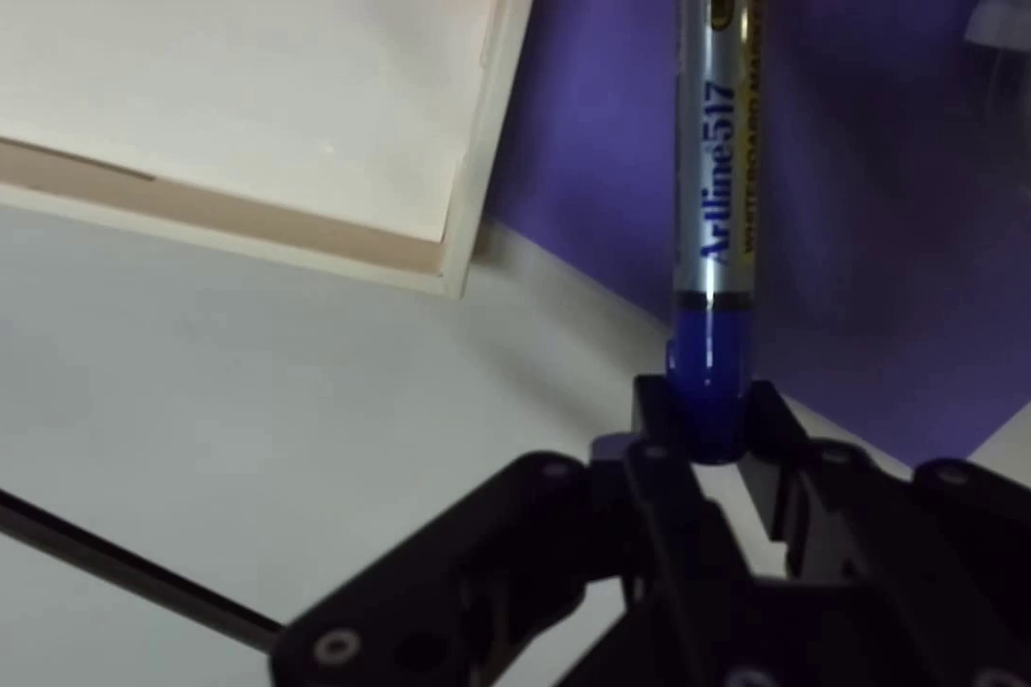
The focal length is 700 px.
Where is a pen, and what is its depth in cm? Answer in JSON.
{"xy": [719, 268], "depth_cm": 14.9}
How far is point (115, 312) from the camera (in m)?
0.22
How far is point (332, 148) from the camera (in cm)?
19.8
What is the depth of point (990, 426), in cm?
28.3
